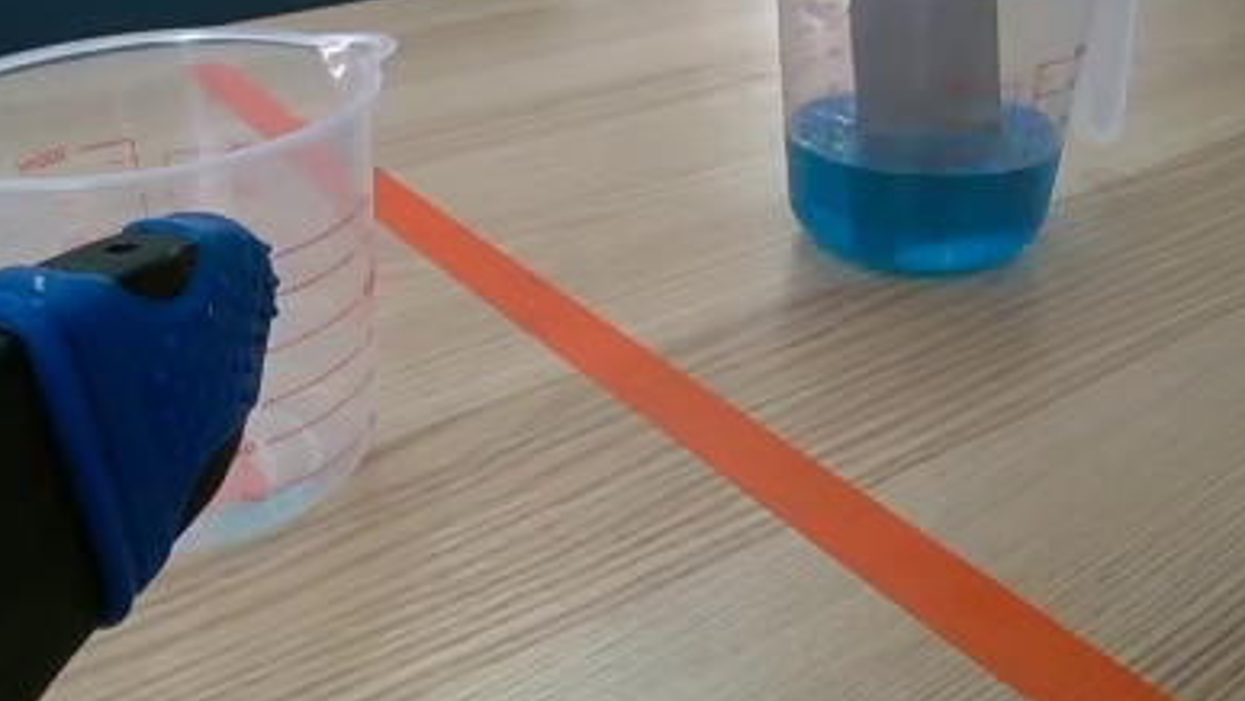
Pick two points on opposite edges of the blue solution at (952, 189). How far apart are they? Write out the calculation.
True size ≈ 7.2 cm
Edges: (793, 181), (1050, 195)
Size in the image = √((1050 - 793)² + (195 - 181)²) = 257 px
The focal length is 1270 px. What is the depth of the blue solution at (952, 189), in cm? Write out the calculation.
Distance from the camera = focal length · true size / size in the image = 1270 · 7.2 / 257 = 35.6 cm
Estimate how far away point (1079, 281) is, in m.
0.361
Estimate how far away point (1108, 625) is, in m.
0.231
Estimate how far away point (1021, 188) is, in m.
0.347
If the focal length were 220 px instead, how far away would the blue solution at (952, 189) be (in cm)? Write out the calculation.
Distance from the camera = focal length · true size / size in the image = 220 · 7.2 / 257 = 6.2 cm
